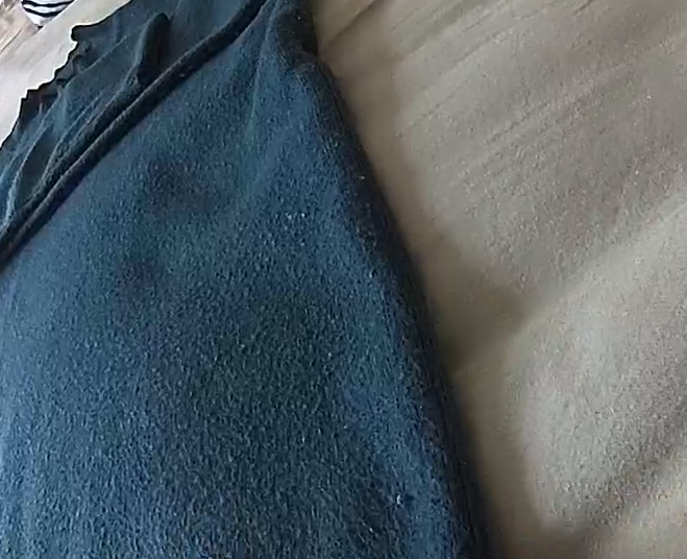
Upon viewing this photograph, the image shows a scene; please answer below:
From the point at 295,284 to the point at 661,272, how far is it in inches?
4.67

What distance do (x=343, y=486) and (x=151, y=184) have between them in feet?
0.688

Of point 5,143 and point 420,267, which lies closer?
point 420,267

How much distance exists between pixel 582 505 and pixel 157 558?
141 millimetres

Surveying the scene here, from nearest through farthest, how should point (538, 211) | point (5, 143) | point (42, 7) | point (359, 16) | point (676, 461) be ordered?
point (676, 461) → point (538, 211) → point (359, 16) → point (5, 143) → point (42, 7)

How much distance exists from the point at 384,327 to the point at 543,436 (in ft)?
0.188

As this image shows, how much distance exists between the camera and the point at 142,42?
40.6 cm

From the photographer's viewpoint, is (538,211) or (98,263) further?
(98,263)

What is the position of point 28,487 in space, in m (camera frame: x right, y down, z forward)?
(-0.151, 0.090, 0.268)

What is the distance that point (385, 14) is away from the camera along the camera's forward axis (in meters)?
0.264

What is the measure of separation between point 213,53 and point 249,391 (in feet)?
0.731

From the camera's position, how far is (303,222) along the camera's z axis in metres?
0.227

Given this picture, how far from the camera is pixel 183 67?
1.161ft

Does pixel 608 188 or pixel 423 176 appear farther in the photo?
pixel 423 176

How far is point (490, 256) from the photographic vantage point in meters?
0.178

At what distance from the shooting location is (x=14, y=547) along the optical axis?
25.5 centimetres

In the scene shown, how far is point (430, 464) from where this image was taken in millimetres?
150

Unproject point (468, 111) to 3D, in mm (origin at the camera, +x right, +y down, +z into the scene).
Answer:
(40, -58, 210)

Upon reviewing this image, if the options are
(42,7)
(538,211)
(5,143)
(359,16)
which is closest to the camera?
(538,211)

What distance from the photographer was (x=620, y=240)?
0.155m

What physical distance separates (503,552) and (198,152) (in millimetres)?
236

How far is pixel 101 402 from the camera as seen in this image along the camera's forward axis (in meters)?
0.257

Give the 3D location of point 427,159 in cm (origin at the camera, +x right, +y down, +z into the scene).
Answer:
(2.7, -4.0, 21.1)
